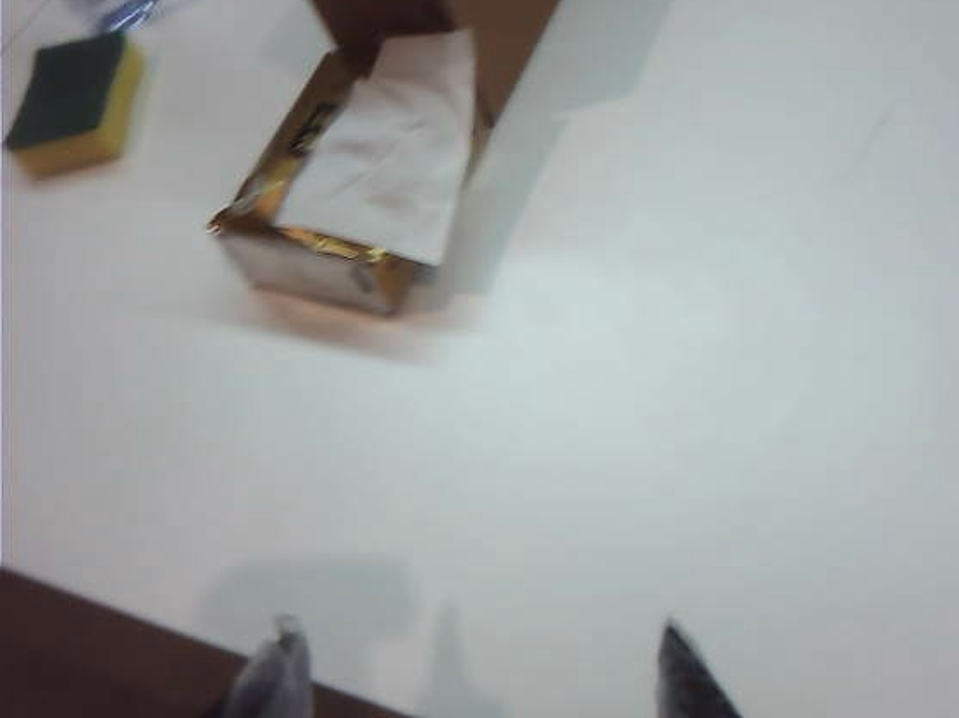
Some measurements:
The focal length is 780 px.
Query: Is the tissue box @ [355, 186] less than 60 cm from the gripper's fingertips?
Result: Yep.
